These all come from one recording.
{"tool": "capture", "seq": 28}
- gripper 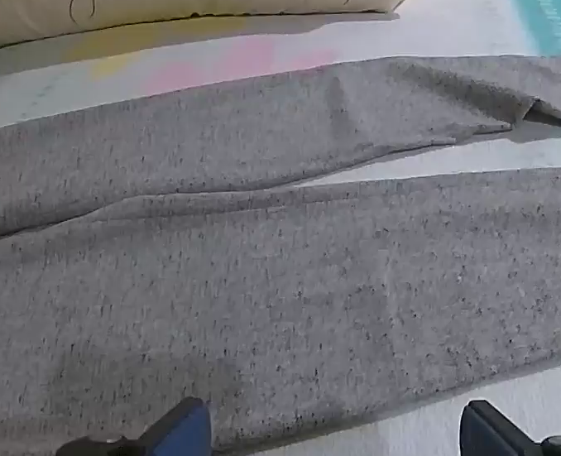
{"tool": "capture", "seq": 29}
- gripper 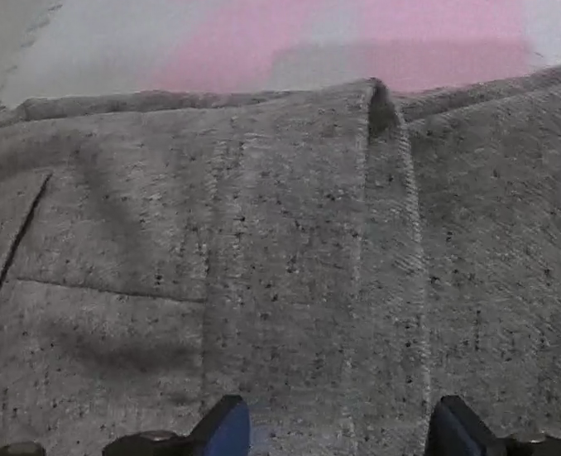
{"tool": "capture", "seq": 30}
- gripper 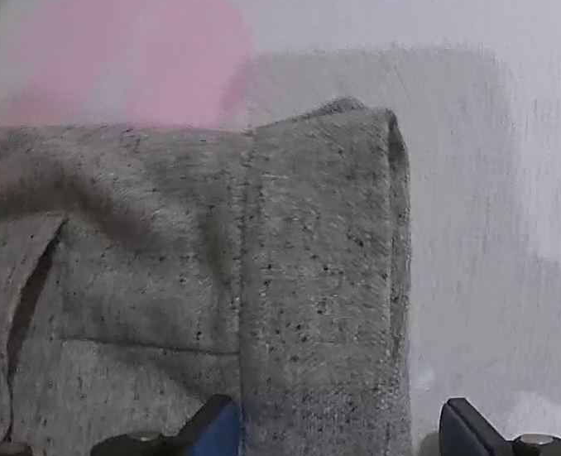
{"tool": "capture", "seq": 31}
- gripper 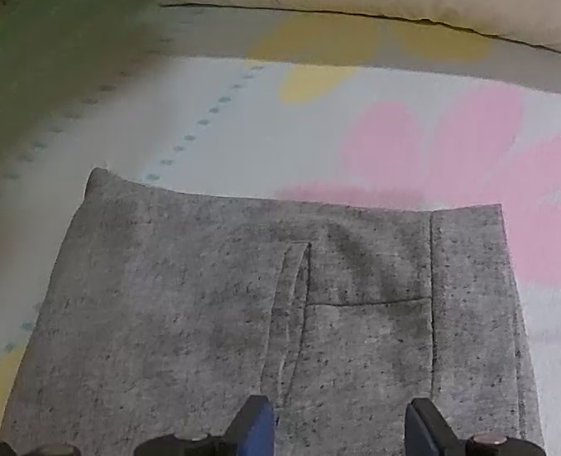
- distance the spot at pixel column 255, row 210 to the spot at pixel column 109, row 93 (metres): 0.306
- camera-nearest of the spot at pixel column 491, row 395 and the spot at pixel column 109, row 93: spot at pixel column 491, row 395
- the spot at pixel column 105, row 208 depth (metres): 0.444
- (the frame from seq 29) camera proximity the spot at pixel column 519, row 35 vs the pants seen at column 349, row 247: pants seen at column 349, row 247
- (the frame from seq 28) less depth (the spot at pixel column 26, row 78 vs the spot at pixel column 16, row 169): spot at pixel column 16, row 169
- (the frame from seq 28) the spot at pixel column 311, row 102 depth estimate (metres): 0.557
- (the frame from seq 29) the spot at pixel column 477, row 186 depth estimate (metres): 0.155
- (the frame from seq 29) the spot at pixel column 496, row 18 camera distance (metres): 0.209
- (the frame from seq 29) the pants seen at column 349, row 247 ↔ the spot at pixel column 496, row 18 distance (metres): 0.122
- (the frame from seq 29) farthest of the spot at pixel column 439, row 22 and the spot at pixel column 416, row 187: spot at pixel column 439, row 22
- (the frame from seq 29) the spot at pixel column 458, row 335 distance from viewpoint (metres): 0.142
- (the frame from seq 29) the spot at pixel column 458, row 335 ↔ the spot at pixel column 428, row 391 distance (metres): 0.017
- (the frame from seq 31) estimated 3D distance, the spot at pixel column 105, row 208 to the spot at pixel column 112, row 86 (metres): 0.244
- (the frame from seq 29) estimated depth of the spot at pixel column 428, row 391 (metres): 0.134
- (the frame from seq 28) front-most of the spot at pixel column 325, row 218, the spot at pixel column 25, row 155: spot at pixel column 325, row 218
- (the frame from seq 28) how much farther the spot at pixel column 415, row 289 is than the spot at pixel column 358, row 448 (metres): 0.081
